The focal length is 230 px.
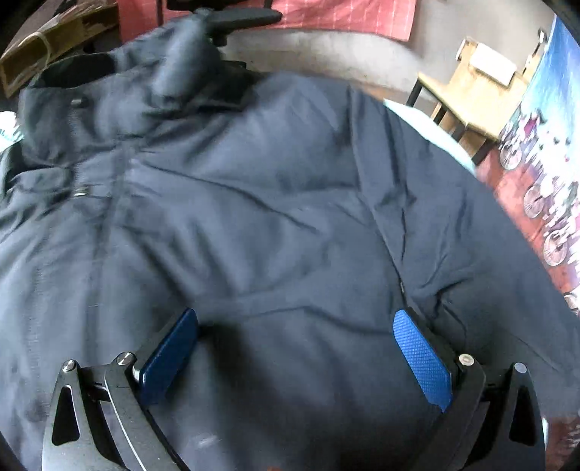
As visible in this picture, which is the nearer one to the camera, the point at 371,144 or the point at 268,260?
the point at 268,260

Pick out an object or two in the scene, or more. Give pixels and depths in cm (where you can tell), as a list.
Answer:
- picture-covered wall [549,176]
- wooden table [470,86]
- black office chair [231,14]
- large dark navy padded jacket [273,214]: 12.6 cm

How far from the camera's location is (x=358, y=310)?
10.3 centimetres

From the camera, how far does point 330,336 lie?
0.10 metres

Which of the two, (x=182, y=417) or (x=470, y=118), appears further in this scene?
(x=470, y=118)

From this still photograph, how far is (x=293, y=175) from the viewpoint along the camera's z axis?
0.456ft

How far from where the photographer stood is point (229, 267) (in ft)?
0.35

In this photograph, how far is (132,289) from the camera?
90 millimetres

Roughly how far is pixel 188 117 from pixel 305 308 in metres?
0.15

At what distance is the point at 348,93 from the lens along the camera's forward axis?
164mm

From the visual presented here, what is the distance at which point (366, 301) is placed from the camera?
105 millimetres

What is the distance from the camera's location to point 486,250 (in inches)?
4.57

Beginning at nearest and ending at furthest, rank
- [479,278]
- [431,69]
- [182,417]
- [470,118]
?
[182,417], [479,278], [470,118], [431,69]

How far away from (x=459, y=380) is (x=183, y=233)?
137 millimetres

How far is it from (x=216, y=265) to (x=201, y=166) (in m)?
0.07

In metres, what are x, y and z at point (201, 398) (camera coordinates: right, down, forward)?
(-0.037, 0.067, 0.074)

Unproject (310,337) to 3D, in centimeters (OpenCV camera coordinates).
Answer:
(0.9, 4.4, 9.5)
